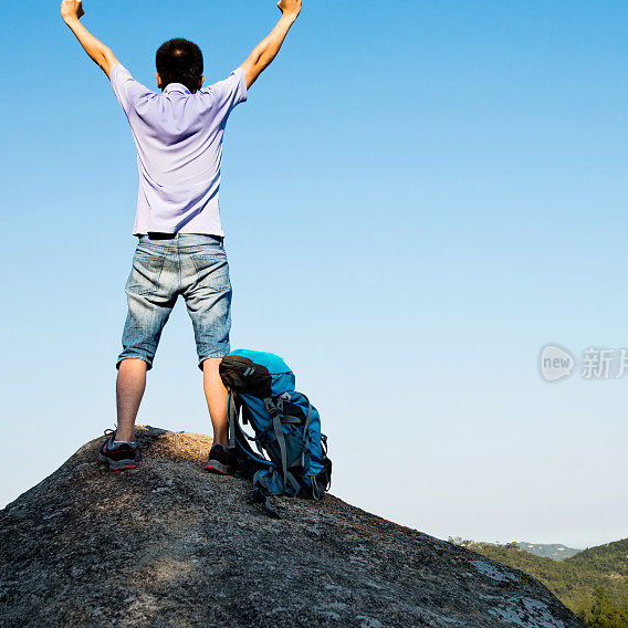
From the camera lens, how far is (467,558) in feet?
17.8

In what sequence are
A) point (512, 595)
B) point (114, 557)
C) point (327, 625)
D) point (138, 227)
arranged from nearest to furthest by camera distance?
point (327, 625) → point (114, 557) → point (512, 595) → point (138, 227)

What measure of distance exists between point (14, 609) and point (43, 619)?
1.03 feet

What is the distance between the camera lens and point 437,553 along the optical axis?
5300 mm

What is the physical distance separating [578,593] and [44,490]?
106 ft

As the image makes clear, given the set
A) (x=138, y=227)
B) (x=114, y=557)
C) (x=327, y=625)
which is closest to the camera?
(x=327, y=625)

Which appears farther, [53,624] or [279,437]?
[279,437]

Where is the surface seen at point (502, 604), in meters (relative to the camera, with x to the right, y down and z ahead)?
(1.32, 2.03, 4.66)

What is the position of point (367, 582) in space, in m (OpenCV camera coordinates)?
(0.33, 1.64, 4.12)

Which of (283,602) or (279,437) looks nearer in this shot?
(283,602)

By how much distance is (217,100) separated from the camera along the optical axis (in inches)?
230

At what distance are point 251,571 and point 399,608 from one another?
2.79ft

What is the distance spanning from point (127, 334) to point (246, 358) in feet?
3.12

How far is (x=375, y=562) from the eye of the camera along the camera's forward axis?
466 centimetres

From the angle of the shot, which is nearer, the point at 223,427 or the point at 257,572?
the point at 257,572

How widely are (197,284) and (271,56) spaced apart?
204 cm

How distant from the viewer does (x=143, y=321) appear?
5629 millimetres

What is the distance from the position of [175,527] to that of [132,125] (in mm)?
3405

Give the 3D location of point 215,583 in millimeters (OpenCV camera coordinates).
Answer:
(-527, 1434, 3625)

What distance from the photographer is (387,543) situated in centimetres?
515

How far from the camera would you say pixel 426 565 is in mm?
4933

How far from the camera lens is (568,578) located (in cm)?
4166

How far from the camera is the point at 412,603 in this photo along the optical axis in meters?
3.96
